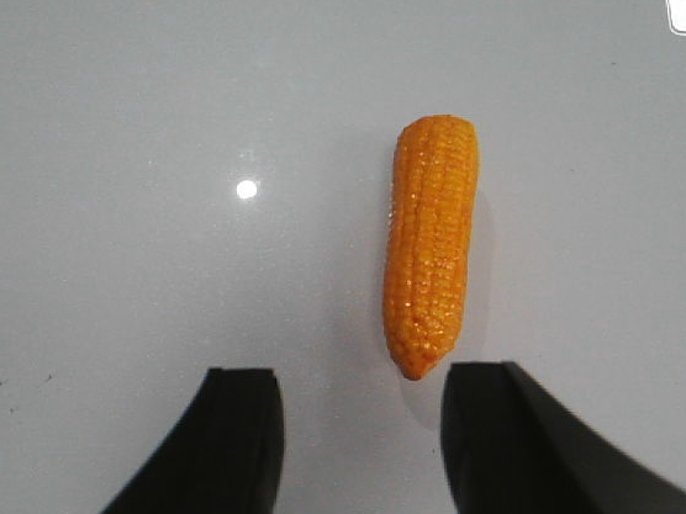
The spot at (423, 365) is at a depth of 0.27 m.
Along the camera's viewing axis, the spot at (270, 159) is 0.35 m out.
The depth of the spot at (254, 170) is 0.35 m.
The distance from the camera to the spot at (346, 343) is 0.31 m.
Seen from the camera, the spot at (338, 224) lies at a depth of 0.33 m.
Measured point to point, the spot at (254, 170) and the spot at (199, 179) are 0.03 m apart.
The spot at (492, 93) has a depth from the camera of 0.37 m.
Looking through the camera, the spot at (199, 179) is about 0.35 m away.
